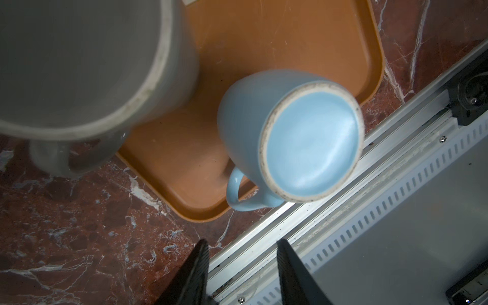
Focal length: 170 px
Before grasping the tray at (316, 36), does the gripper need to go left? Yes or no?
No.
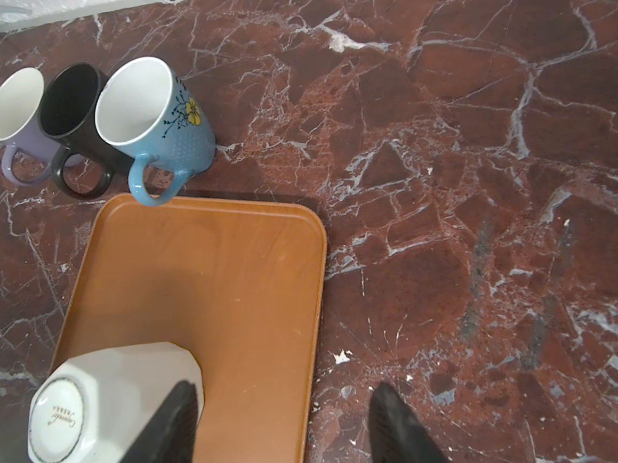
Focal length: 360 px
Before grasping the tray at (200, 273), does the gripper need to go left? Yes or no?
Yes.
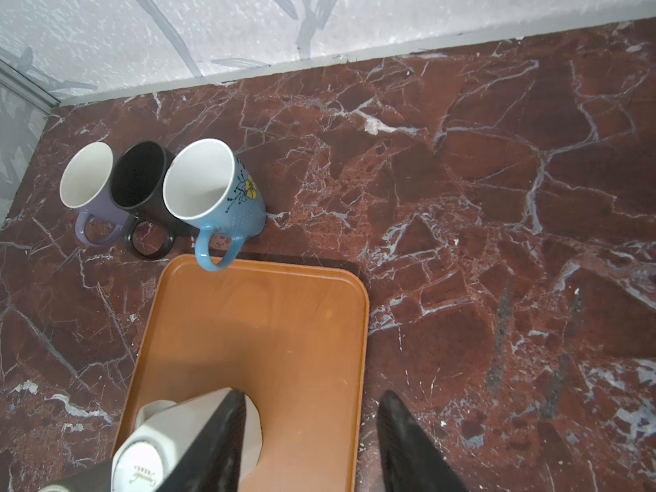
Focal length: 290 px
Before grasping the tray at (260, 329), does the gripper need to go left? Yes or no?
Yes.
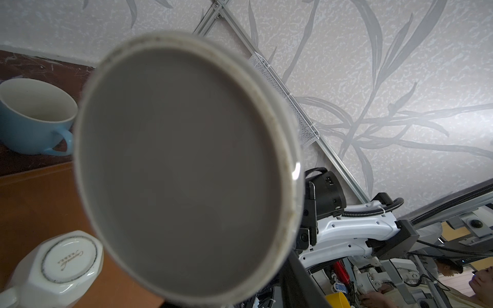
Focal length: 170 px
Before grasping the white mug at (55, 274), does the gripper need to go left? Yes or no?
Yes.
